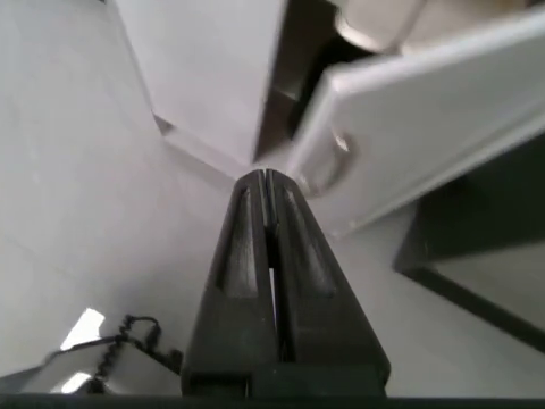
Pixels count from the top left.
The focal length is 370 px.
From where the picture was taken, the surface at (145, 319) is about 29.7 in away.
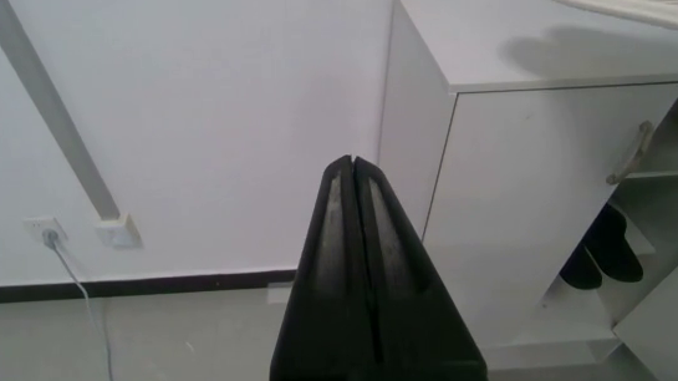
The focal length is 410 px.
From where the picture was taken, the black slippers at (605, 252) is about 25.4 in away.
